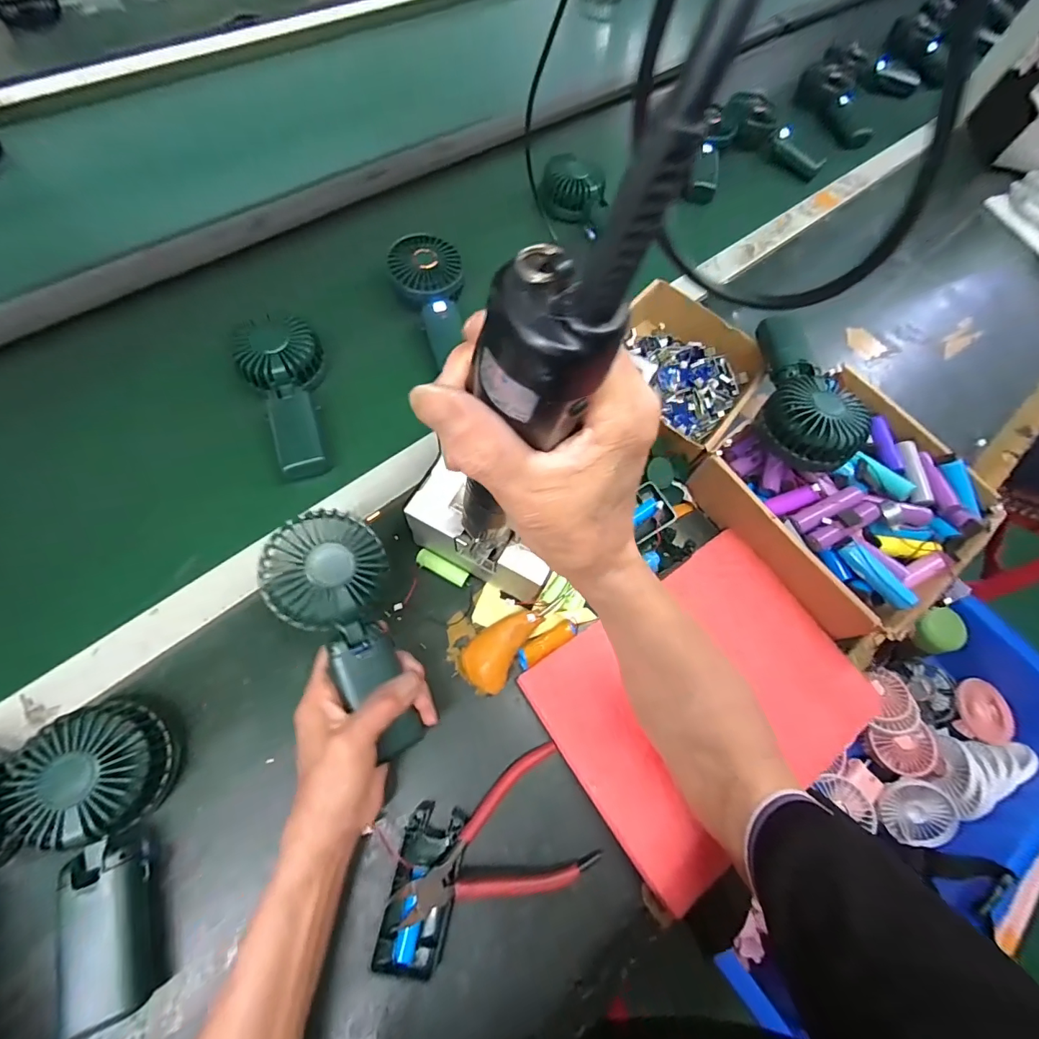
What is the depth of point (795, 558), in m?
0.42
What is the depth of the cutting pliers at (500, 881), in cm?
33.0
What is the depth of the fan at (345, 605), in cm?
32.8
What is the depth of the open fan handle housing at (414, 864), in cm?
32.4
